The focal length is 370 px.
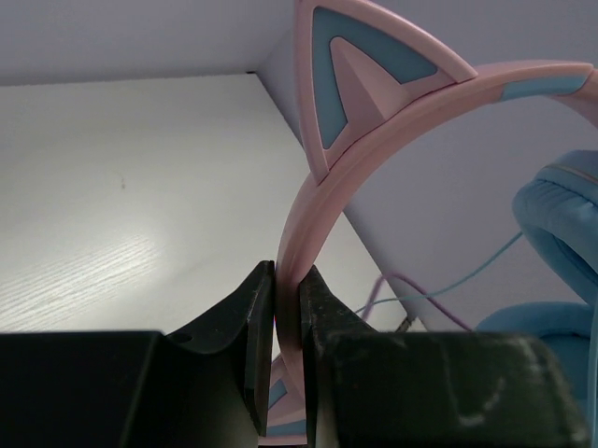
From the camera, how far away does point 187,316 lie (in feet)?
1.779

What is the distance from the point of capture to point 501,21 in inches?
23.15

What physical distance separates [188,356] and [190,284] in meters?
0.552

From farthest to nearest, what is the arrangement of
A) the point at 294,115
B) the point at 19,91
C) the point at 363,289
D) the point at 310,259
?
the point at 294,115 > the point at 363,289 > the point at 19,91 > the point at 310,259

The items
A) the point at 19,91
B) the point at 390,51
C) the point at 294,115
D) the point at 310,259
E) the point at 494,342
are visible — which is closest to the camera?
the point at 494,342

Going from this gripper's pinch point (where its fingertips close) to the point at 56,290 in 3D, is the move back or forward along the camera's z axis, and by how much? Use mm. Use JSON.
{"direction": "forward", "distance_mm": 301}

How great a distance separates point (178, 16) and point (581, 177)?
64.2 cm

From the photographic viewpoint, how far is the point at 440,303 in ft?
2.777

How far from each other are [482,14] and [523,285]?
506 millimetres

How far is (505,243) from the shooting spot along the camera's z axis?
27.91 inches

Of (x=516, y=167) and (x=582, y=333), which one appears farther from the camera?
(x=516, y=167)

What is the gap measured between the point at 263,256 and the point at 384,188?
0.330m

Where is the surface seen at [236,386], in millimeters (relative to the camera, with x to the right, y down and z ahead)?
(-12, 29, 67)

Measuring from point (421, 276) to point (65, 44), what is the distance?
0.794 metres

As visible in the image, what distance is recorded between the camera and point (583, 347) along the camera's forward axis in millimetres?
161

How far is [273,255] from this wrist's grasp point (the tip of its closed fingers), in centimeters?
55.0

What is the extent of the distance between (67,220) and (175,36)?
1.192ft

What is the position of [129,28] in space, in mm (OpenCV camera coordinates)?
(-263, -307, 552)

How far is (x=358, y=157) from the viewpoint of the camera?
0.107m

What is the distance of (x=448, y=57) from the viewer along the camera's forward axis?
98 millimetres

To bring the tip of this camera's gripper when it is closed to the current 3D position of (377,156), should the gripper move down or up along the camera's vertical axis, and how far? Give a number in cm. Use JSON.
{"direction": "up", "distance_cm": 3.8}

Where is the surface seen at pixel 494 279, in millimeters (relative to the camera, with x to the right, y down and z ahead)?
(401, 105, 755)

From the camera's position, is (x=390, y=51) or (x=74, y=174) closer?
(x=390, y=51)

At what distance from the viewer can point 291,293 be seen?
0.123 meters

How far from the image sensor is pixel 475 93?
3.98 inches

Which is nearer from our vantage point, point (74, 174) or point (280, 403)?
point (280, 403)

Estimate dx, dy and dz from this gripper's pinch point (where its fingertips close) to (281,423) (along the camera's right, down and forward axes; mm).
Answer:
(-3, 65, 2)
